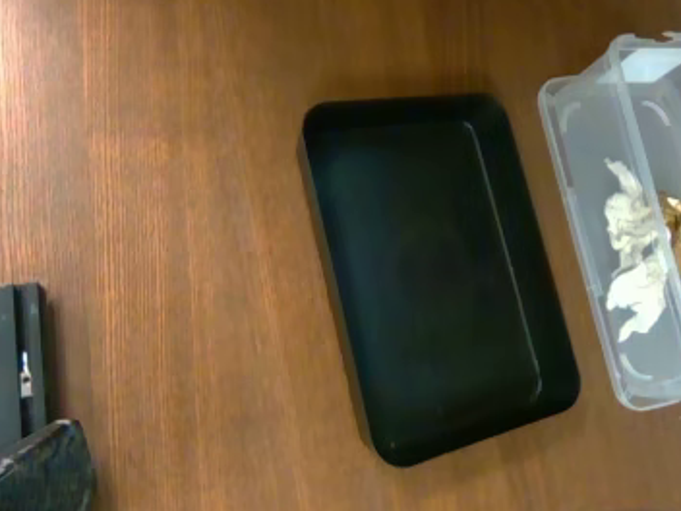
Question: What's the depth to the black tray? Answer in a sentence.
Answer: Measured from the camera, the black tray is 523 mm away.

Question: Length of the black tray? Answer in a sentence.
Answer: The span of the black tray along its longest direction is 283 mm.

